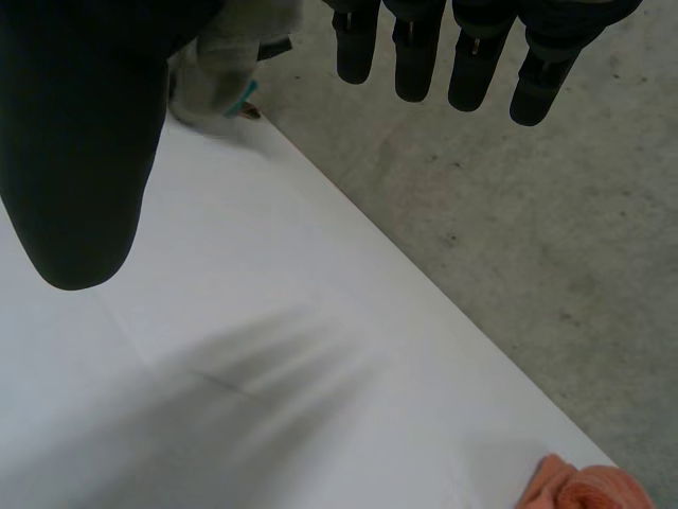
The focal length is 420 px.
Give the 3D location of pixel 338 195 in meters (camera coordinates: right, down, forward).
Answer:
(0.006, -0.096, 0.730)

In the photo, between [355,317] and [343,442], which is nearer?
[343,442]

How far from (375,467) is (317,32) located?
2.423 ft

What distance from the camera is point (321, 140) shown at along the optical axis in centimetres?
78.2

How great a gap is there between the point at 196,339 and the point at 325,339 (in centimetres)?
12.3

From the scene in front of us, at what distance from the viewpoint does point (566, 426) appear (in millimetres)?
581

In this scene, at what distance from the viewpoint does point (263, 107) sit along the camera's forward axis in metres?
0.836

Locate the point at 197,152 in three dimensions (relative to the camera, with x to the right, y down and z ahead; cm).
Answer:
(-15.9, -11.4, 48.1)

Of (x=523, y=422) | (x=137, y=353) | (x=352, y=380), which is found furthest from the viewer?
(x=523, y=422)

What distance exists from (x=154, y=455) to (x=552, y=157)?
62.3 cm

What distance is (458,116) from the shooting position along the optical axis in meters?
0.664

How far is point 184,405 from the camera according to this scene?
0.733 feet

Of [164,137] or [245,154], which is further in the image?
[245,154]

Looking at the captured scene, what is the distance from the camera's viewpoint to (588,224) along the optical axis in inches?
23.35

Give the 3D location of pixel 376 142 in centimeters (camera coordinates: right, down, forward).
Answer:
(7.2, -19.0, 73.2)

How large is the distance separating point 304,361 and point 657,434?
1.841 ft

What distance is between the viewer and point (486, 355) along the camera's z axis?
0.592m

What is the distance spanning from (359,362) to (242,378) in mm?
128

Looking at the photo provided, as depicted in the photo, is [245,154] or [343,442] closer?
[343,442]

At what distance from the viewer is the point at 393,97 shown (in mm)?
710

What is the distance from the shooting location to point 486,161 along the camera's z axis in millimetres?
651

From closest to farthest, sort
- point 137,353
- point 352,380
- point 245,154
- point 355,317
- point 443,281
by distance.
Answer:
point 137,353
point 352,380
point 355,317
point 245,154
point 443,281

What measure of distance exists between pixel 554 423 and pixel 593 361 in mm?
115
